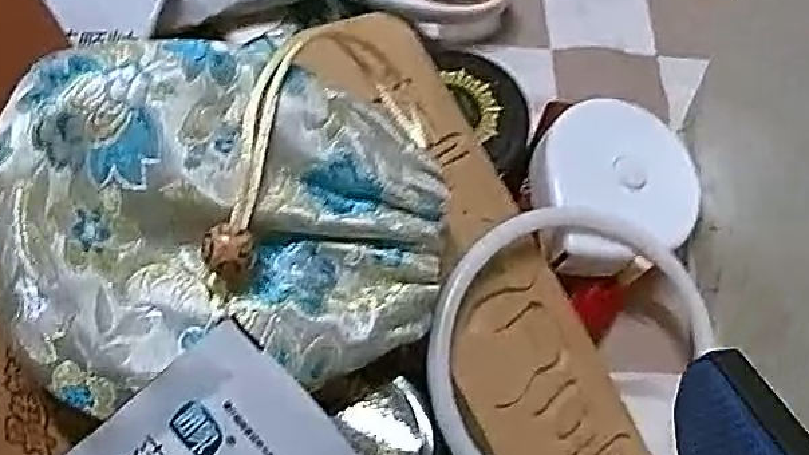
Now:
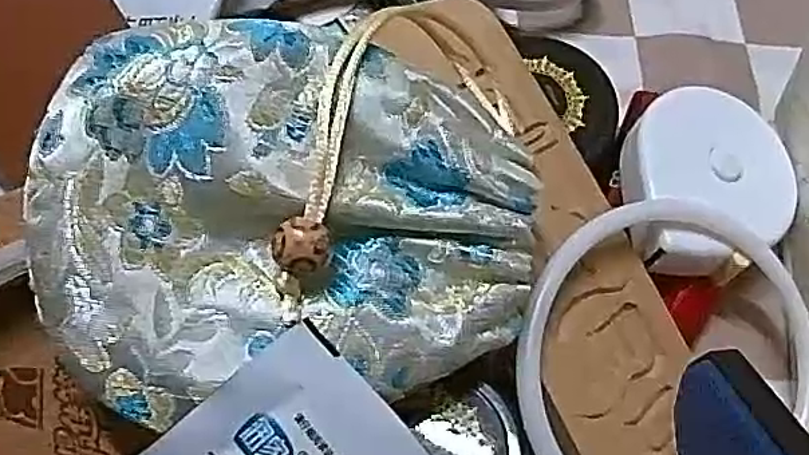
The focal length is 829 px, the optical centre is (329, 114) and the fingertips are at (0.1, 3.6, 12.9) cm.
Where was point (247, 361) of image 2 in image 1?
[180, 354]
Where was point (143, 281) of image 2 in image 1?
[86, 282]
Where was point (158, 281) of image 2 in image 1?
[99, 281]
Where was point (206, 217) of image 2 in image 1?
[142, 223]
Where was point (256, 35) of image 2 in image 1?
[187, 56]
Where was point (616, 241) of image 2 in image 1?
[524, 244]
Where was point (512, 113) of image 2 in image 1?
[426, 125]
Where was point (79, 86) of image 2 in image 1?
[26, 102]
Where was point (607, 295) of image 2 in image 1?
[514, 294]
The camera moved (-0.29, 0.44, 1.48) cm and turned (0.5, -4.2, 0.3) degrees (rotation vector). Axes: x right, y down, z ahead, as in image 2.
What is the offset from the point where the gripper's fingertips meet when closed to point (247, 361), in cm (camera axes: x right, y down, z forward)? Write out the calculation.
Same point in image 1: (180, 354)
Lens distortion: small
With the camera's turn undone = (180, 354) rotated by (-0.5, 4.2, -0.3) degrees = (243, 360)
Shift in x = 243 - 247 = -4 px, too small to triangulate
Depth by eye ~ 14.2 cm
Right of the camera ~ -1.5 cm
Down from the camera ~ 4.4 cm
From the fingertips = (right, down, depth) - fingertips = (-1.5, 4.4, 14.2) - (0.1, 3.6, 12.9) = (-1.6, 0.8, 1.3) cm
Is that point where the fingertips would close? maybe
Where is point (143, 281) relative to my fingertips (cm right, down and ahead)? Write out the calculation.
Same point in image 1: (86, 282)
Lens distortion: small
With the camera's turn undone = (86, 282) rotated by (-0.5, 4.2, -0.3) degrees = (151, 287)
Shift in x = 151 - 143 = 8 px, too small to triangulate
Depth by eye ~ 14.3 cm
Right of the camera ~ -3.3 cm
Down from the camera ~ 3.0 cm
From the fingertips = (right, down, depth) - fingertips = (-3.3, 3.0, 14.3) - (0.1, 3.6, 12.9) = (-3.4, -0.6, 1.4) cm
Is that point where the fingertips would close? no
